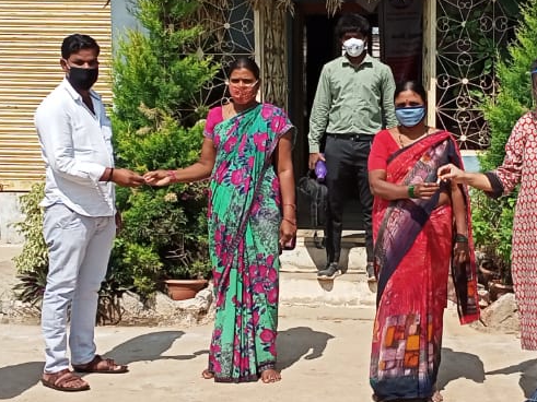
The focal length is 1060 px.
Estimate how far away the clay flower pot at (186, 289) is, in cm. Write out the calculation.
Opposite edges: (165, 287), (208, 285)
Real size ≈ 31.9 cm
Apparent size = √((208 − 165)² + (287 − 285)²) = 43 px
Depth = focal length × real size ÷ apparent size = 1060 × 31.9 ÷ 43 = 786.4 cm
